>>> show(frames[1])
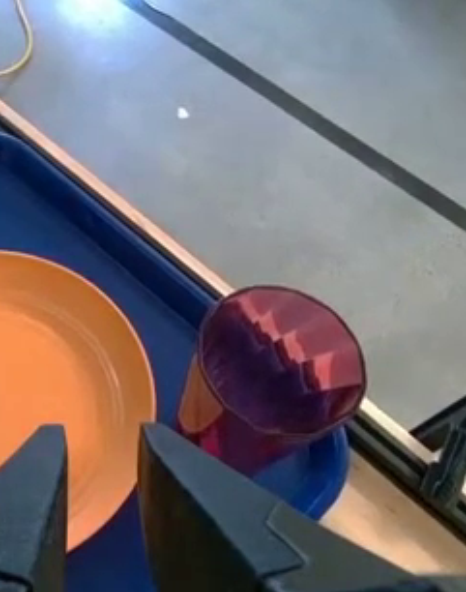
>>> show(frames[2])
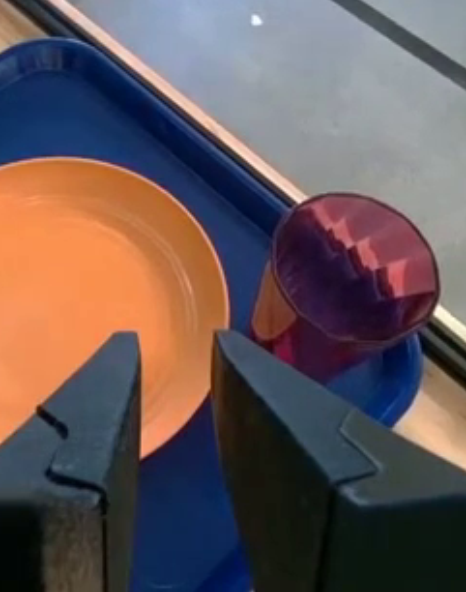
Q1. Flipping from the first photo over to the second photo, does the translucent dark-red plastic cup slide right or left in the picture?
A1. Right

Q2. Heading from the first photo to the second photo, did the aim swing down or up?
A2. Down

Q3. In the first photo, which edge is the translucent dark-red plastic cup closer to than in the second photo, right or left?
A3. Left

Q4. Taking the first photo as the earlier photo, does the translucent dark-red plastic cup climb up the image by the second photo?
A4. Yes

